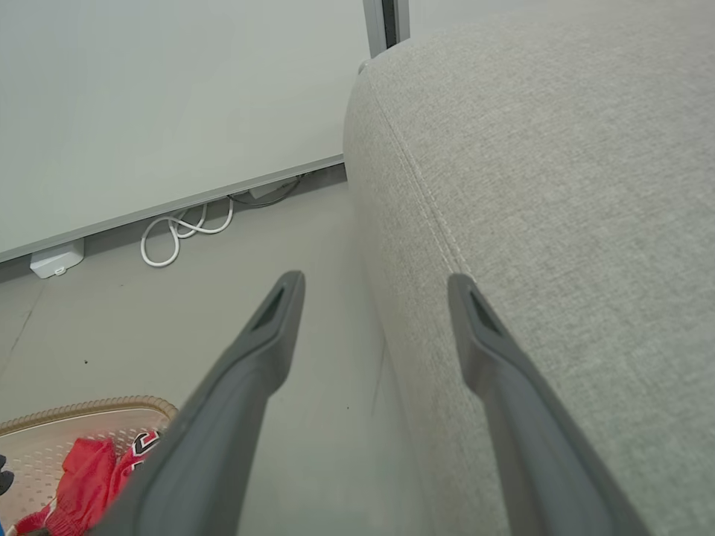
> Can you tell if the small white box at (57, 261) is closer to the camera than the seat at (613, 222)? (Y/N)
N
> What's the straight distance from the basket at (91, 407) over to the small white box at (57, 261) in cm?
56.0 cm
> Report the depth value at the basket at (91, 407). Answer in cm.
36.0 cm
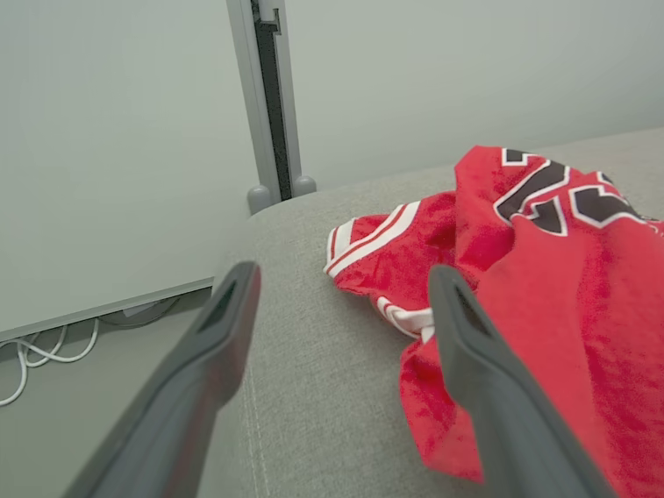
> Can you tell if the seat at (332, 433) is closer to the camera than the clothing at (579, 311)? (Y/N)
N
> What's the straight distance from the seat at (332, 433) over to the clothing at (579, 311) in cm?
13.9 cm
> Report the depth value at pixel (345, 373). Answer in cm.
25.7 cm
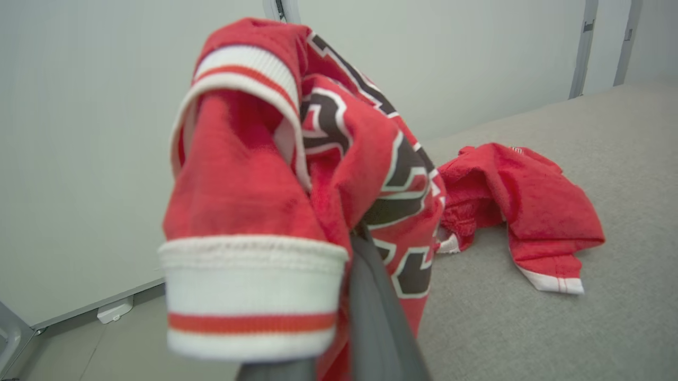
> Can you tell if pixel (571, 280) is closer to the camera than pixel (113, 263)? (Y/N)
Y
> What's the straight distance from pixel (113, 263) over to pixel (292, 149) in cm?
92.1 cm
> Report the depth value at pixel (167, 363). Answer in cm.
62.0 cm
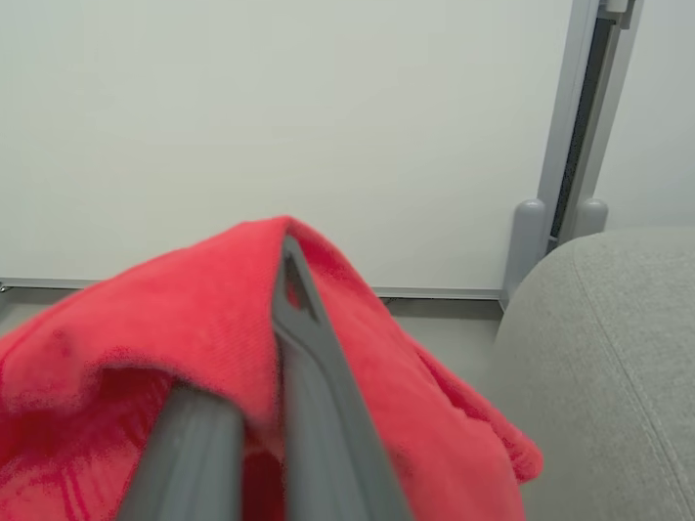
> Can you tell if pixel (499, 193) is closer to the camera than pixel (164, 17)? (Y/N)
N
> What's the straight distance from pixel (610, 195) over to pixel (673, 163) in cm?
8.3 cm
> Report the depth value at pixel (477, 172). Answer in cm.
69.7 cm
